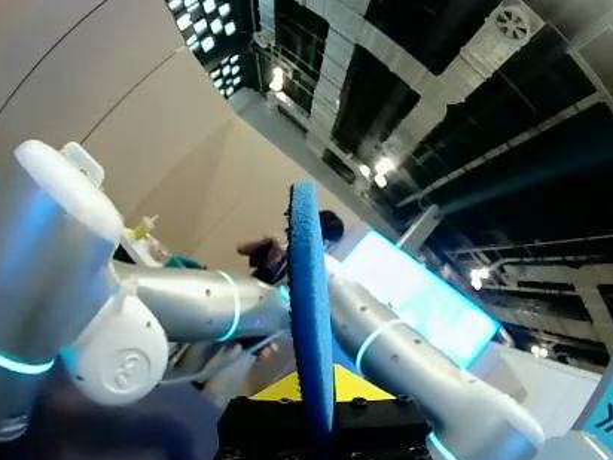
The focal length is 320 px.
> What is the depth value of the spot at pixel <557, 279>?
538.3 cm
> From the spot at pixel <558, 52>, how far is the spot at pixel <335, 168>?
675.4 cm
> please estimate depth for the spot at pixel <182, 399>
76.7 cm
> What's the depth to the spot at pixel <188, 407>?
75.7 cm
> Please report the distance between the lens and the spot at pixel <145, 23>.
163.5 cm
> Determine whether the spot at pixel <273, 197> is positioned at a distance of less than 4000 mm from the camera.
yes
